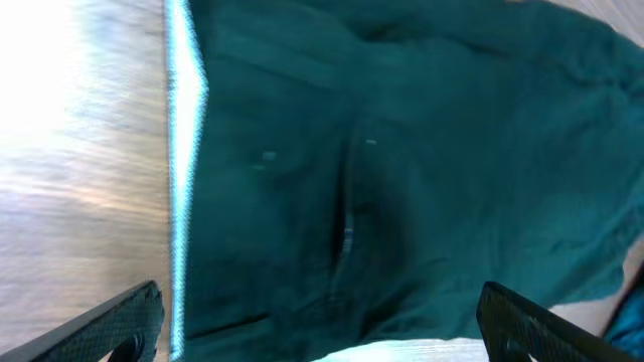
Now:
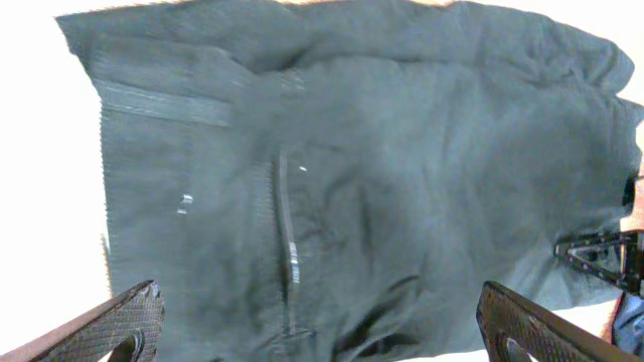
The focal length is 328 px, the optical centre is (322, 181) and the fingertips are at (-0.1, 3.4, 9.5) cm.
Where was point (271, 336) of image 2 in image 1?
[313, 300]
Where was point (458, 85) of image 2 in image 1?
[518, 80]
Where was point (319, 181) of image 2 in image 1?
[383, 157]
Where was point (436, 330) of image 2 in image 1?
[453, 316]
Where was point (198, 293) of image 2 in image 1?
[260, 249]
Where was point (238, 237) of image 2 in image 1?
[305, 201]
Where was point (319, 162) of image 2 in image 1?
[388, 138]
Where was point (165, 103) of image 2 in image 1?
[273, 56]
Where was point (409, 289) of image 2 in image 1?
[437, 270]
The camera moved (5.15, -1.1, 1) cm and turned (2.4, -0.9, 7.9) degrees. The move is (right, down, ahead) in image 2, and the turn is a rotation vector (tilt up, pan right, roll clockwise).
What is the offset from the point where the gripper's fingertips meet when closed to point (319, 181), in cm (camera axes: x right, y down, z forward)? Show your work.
In image 1: (383, 157)
Lens distortion: small
With the camera's turn undone = (383, 157) rotated by (-2.4, 0.9, -7.9) degrees = (385, 162)
Disparity in x = 385 - 319 = 66 px
Pixels from centre = 385 - 322 = 63 px
Depth = (focal length · move right - pixels from centre · move ahead) / disparity = (328 · 5.15 - 63 · 1) / 66 = (1689.2 - 63) / 66 = 1626.2 / 66 = 24.6 cm
Right of the camera = (x - centre x) · depth / focal length = (319 - 322) · 24.6 / 328 = -0.2 cm
Down from the camera = (y - centre y) · depth / focal length = (181 - 181) · 24.6 / 328 = 0.0 cm
From the fingertips = (right, down, depth) - fingertips = (-0.2, 0.0, 24.6) - (-0.1, 3.4, 9.5) = (-0.1, -3.4, 15.1) cm
Between the fingers? no
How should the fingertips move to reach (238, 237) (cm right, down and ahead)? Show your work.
In image 1: (305, 201)
Lens distortion: small
With the camera's turn undone = (305, 201) rotated by (-2.4, 0.9, -7.9) degrees = (314, 217)
Disparity in x = 314 - 238 = 76 px
Pixels from centre = 314 - 322 = -8 px
Depth = (focal length · move right - pixels from centre · move ahead) / disparity = (328 · 5.15 - (-8) · 1) / 76 = (1689.2 - (-8)) / 76 = 1697.2 / 76 = 22.3 cm
Right of the camera = (x - centre x) · depth / focal length = (238 - 322) · 22.3 / 328 = -5.7 cm
Down from the camera = (y - centre y) · depth / focal length = (237 - 181) · 22.3 / 328 = 3.8 cm
From the fingertips = (right, down, depth) - fingertips = (-5.7, 3.8, 22.3) - (-0.1, 3.4, 9.5) = (-5.6, 0.4, 12.8) cm
Between the fingers? no
